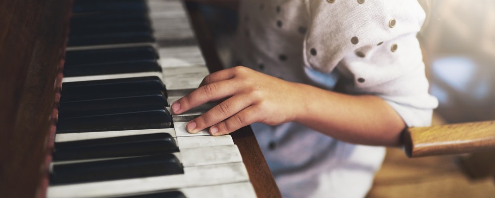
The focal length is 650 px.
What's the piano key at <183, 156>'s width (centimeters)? 2.2 centimeters
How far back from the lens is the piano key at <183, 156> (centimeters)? 49.1 centimeters
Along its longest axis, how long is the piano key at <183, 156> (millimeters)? 142 millimeters
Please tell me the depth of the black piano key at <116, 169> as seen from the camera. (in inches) 18.5 inches
